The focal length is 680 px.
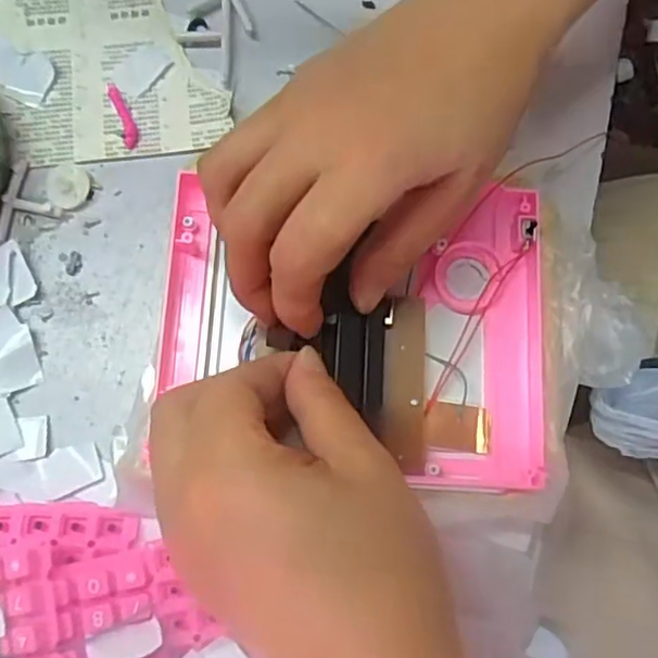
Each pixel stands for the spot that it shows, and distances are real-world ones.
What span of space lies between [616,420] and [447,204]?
128 mm

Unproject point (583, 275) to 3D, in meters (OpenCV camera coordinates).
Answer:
(0.114, -0.024, 0.303)

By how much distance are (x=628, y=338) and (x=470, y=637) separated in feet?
0.49

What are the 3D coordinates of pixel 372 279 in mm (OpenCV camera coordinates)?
(16, -18, 252)

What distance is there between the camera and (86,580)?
0.28 metres

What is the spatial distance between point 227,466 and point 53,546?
0.14 meters

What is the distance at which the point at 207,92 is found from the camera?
1.166 feet

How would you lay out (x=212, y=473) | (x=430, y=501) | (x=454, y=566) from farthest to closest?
(x=454, y=566)
(x=430, y=501)
(x=212, y=473)

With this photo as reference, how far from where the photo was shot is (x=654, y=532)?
1.180 ft

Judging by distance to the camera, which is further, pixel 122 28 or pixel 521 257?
pixel 122 28

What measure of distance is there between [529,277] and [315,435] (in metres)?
0.14

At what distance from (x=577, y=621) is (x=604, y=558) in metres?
0.04

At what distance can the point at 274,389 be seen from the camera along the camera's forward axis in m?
0.24

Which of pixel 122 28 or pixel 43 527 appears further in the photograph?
pixel 122 28

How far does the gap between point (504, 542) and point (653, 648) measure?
0.12m

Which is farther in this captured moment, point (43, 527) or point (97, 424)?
point (97, 424)

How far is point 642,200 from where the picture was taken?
0.44 metres

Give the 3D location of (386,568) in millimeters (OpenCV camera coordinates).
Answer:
(16, 66, 187)

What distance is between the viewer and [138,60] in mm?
360

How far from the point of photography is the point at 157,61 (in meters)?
0.36

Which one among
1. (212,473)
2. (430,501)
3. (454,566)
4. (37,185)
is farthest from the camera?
(37,185)

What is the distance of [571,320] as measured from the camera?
0.30 metres

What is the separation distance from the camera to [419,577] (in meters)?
0.19
